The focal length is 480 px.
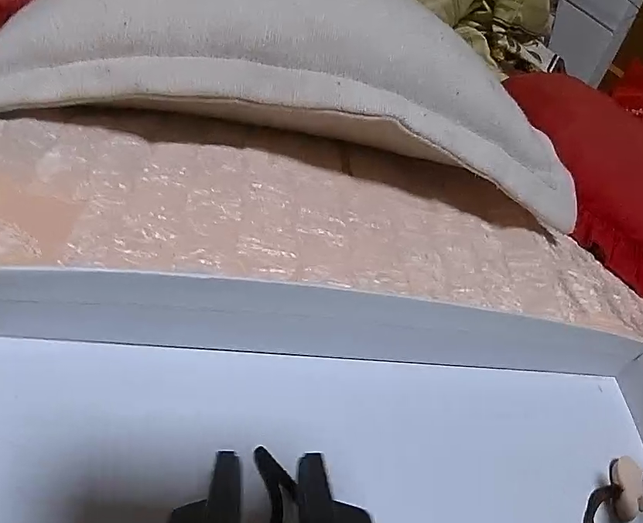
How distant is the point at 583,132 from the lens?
15.93 inches

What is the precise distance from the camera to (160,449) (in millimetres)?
135

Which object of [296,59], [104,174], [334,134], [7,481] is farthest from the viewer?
[334,134]

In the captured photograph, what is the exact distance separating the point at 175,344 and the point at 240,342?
0.02 m

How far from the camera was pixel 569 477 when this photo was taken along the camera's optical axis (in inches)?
7.06

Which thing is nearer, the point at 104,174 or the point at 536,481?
the point at 536,481

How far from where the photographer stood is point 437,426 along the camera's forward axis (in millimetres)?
176

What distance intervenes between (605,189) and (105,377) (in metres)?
0.41

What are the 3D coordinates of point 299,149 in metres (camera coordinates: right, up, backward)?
(-0.013, 0.072, -0.300)

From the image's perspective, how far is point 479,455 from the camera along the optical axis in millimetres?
172

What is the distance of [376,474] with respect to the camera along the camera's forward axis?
0.15 m

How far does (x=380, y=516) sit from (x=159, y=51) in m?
0.25

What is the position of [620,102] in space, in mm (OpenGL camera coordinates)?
(782, 452, -1029)

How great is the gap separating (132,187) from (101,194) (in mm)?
17

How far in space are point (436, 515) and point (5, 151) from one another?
0.862 ft

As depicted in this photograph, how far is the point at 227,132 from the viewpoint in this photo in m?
0.29

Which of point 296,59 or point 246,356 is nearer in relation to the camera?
point 246,356

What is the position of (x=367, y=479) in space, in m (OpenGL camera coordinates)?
(0.017, -0.073, -0.151)

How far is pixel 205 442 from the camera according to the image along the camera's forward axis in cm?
14.2

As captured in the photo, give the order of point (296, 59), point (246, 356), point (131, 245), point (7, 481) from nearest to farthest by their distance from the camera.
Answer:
point (7, 481), point (246, 356), point (131, 245), point (296, 59)

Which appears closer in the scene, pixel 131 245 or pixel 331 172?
pixel 131 245

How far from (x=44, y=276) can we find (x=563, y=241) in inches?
13.68

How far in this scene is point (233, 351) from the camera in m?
0.17
